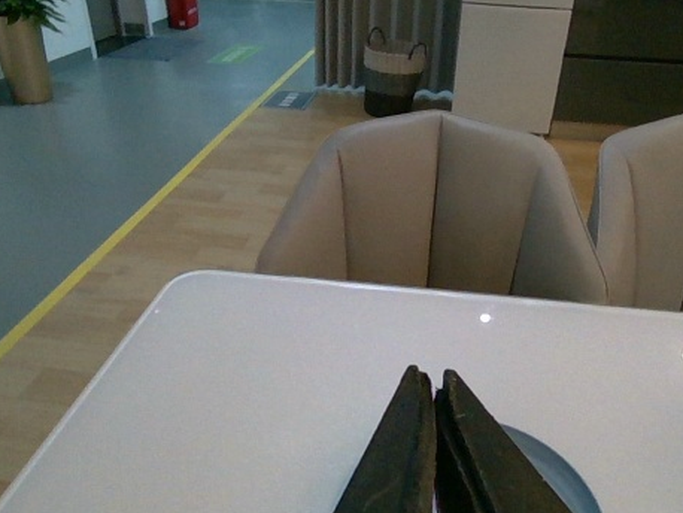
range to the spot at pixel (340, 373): 25.2 inches
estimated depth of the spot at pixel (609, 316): 28.5 inches
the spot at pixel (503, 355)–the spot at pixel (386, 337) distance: 5.3 inches
